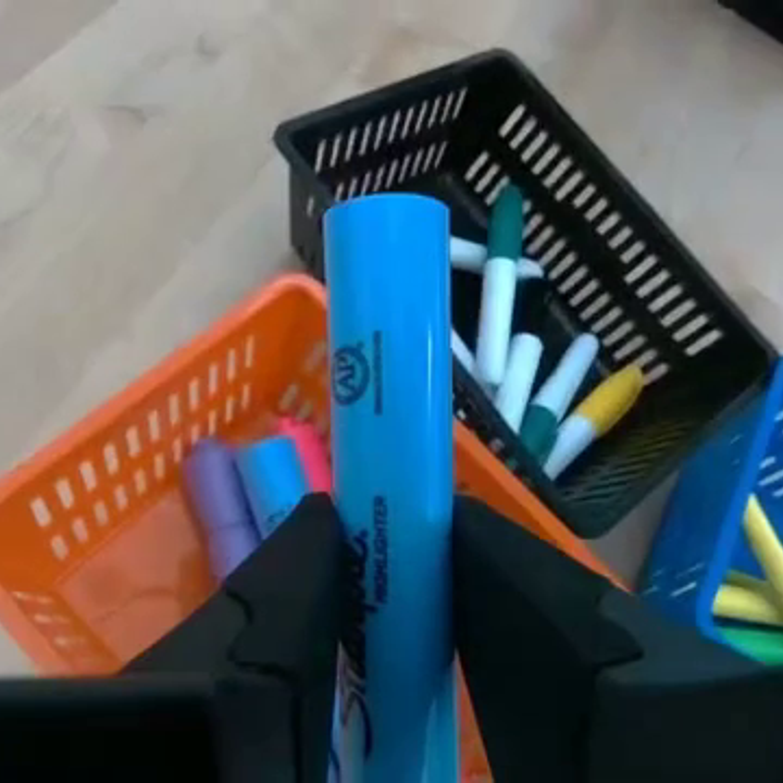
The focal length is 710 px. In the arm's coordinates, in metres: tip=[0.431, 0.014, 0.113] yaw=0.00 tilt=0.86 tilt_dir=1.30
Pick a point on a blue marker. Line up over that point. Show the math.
Blue marker: pixel (390, 327)
Where the gripper would land: (384, 522)
Gap right in the picture ≈ -0.010 m
Gap up in the picture ≈ 0.017 m
Picture right, in the arm's axes = (cos(yaw), sin(yaw)) = (cos(0.00), sin(0.00)) = (1.000, 0.000)
Picture up, in the arm's axes = (-sin(yaw), cos(yaw)) = (0.000, 1.000)
Move = gap right × picture right + gap up × picture up = -0.010 × (1.000, 0.000) + 0.017 × (0.000, 1.000) = (-0.010, 0.017) m
Target = tip + move = (0.431, 0.014) + (-0.010, 0.017) = (0.421, 0.031) m
Length of the move = √((-0.010)² + 0.017²) = 0.01972 m
Lined up already (within 0.02 m)? 0.01972 < 0.02, so yes
